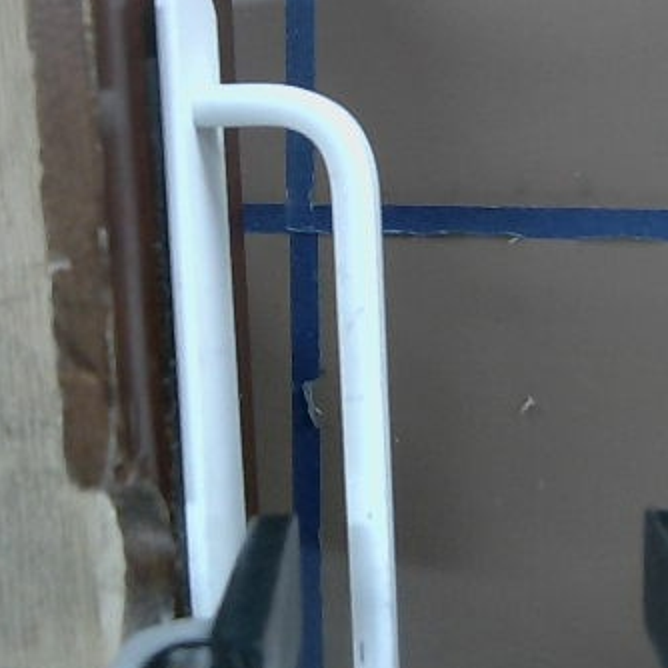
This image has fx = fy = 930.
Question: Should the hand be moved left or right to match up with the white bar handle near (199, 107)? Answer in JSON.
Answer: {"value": "left"}

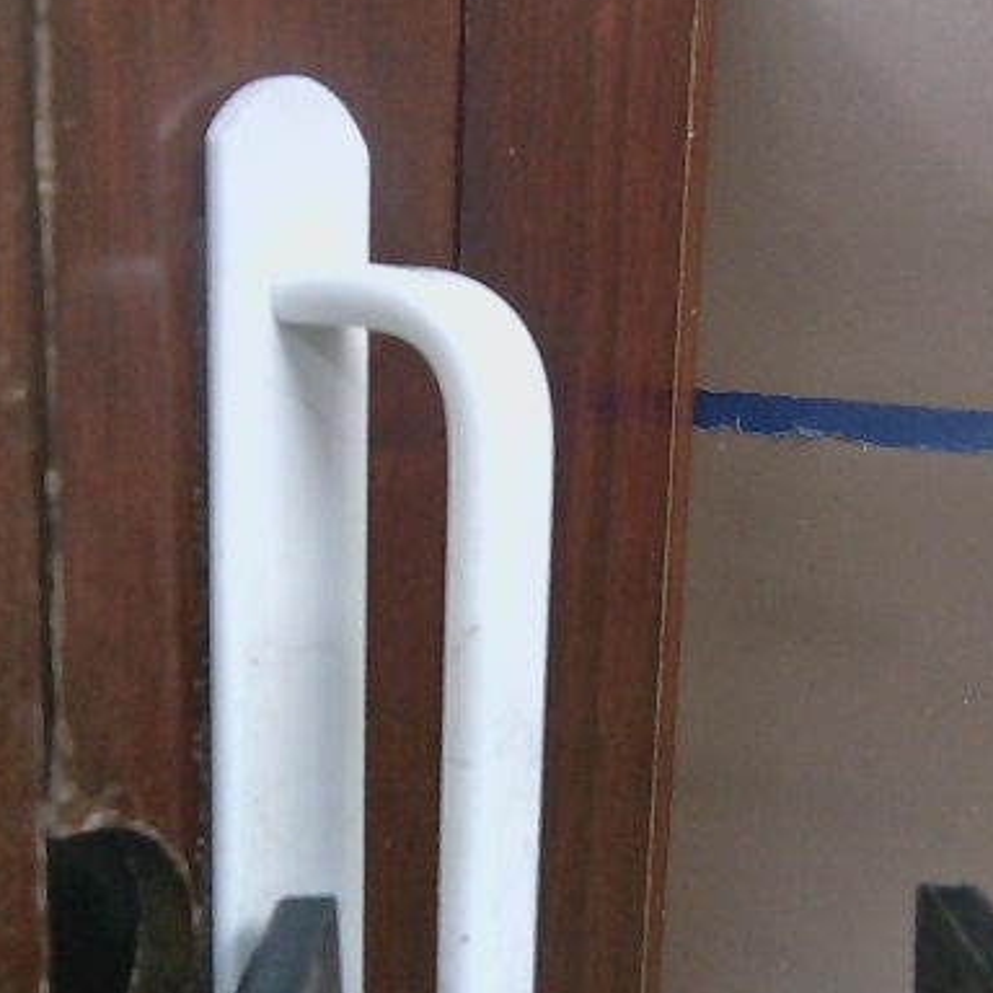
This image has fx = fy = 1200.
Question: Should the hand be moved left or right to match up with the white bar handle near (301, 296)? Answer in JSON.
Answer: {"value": "left"}

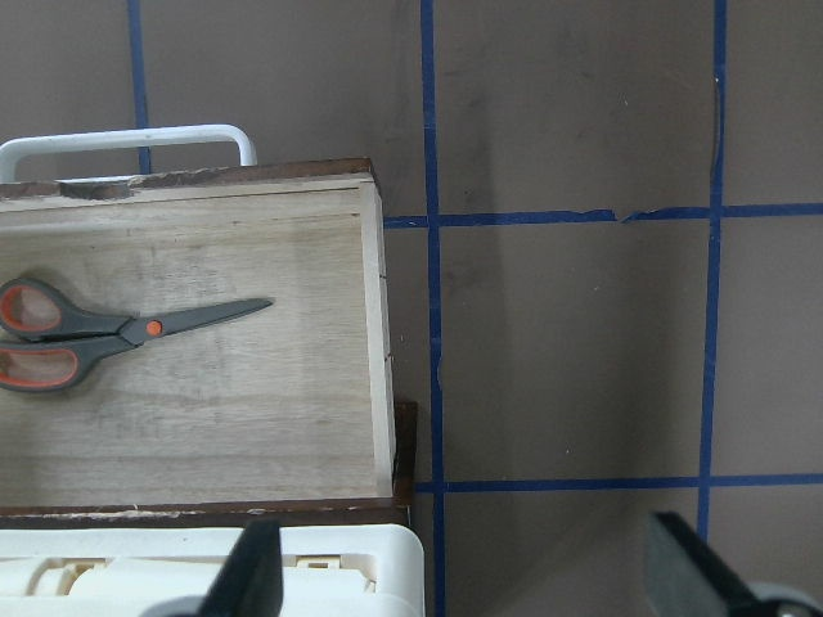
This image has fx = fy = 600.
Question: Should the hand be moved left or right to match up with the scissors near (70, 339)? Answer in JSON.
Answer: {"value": "left"}

